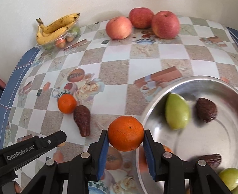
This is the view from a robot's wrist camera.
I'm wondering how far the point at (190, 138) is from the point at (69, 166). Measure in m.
0.169 m
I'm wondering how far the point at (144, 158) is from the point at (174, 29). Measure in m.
0.278 m
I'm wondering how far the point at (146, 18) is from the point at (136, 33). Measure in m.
0.054 m
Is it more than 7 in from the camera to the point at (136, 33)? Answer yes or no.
yes
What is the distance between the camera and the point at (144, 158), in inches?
5.6 in
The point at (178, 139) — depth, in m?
0.156 m
